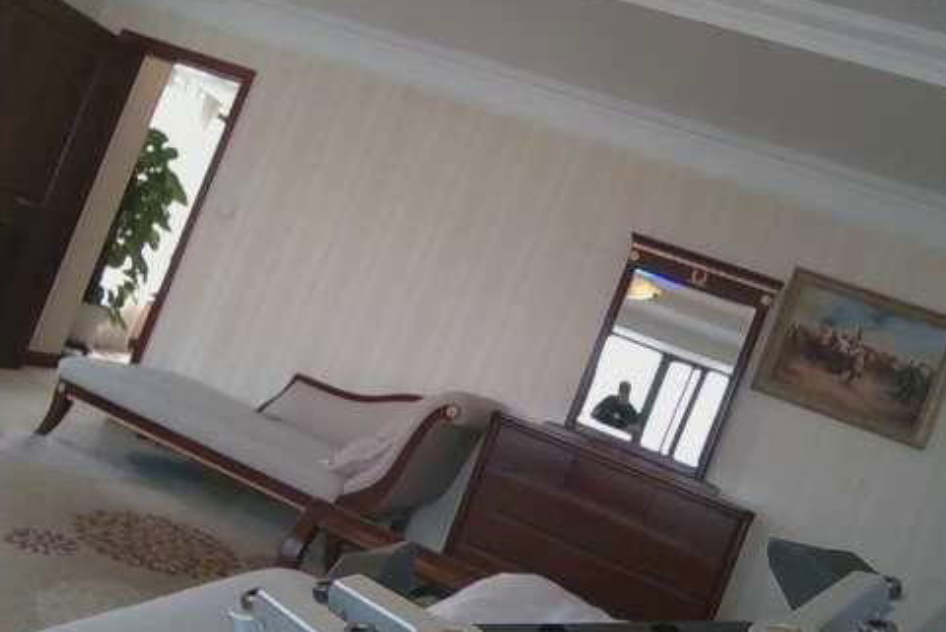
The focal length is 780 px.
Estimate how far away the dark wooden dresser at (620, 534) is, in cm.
318.6
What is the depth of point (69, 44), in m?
4.066
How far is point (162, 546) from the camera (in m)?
2.734
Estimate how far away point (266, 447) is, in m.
3.258
